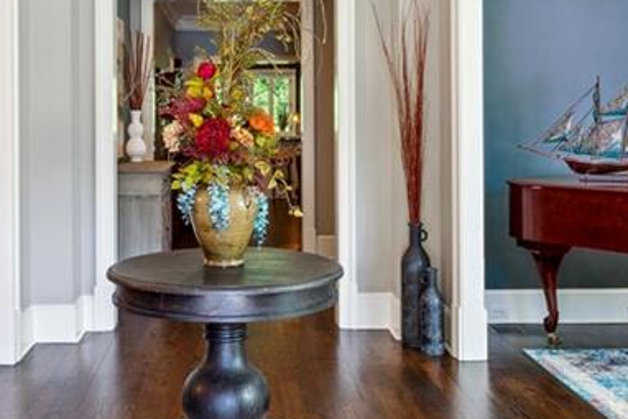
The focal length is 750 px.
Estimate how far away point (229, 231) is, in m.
2.461
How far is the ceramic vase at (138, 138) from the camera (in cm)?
525.4
